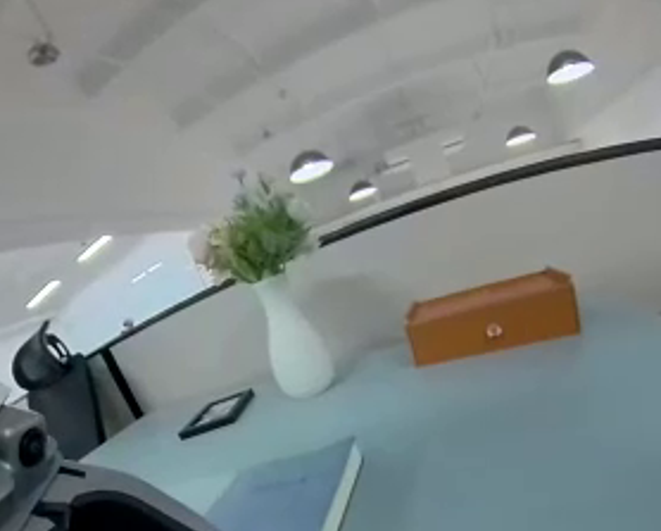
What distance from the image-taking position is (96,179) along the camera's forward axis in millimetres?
3129

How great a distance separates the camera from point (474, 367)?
44.6 cm

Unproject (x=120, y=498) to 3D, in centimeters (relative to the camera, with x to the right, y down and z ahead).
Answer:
(-10.4, 10.3, 13.1)

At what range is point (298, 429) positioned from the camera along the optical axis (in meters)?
0.433

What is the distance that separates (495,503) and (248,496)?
223 millimetres

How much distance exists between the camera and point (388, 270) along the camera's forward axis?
2.456 ft

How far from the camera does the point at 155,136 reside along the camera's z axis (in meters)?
3.933

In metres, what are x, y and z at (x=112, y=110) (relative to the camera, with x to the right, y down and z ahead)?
(-2.145, -1.708, 3.509)

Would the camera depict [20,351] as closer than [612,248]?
No

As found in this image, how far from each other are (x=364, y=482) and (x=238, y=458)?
216mm

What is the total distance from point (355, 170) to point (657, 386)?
610.5cm

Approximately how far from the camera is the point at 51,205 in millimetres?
2664

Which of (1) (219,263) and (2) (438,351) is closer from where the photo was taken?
(2) (438,351)

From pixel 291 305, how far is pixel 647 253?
68.7 centimetres

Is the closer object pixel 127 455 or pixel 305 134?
pixel 127 455

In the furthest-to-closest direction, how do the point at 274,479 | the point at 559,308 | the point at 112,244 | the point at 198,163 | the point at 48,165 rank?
the point at 112,244 → the point at 198,163 → the point at 48,165 → the point at 559,308 → the point at 274,479

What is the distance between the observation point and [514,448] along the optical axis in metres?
0.240

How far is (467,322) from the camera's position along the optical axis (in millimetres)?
492

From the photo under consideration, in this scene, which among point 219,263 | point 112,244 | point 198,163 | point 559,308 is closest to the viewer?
point 559,308

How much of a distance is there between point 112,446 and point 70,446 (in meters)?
0.344

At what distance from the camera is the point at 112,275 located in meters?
5.285

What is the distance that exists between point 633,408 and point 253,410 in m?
0.558

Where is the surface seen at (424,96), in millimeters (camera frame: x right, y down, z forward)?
(1321, -2507, 5362)
